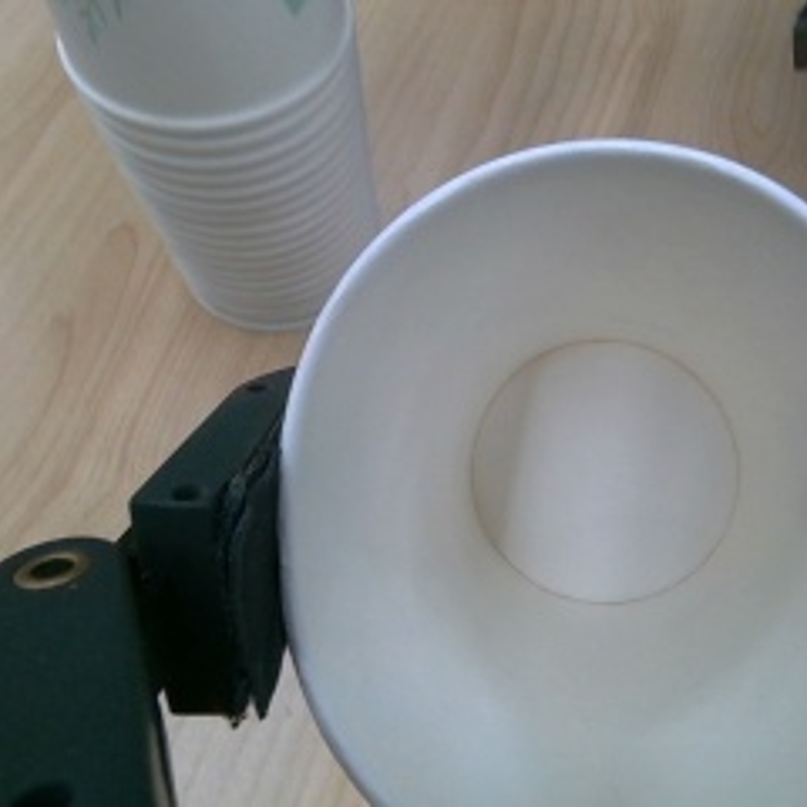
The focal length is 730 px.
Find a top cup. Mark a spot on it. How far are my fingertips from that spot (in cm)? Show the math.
Where the fingertips would meet: at (559, 452), depth ≈ 11.4 cm
Top cup: at (196, 62), depth ≈ 15.9 cm
Forward = object depth − fingertip depth = 15.9 − 11.4 = 4.5 cm
Right of the fingertips ≈ -7.5 cm
Down from the fingertips ≈ -8.2 cm
Distance = √(forward² + right² + down²) = √(4.5² + (-7.5)² + (-8.2)²) = 12.0 cm
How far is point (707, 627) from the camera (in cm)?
10.1
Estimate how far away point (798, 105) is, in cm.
31.7
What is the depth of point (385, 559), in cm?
9.3
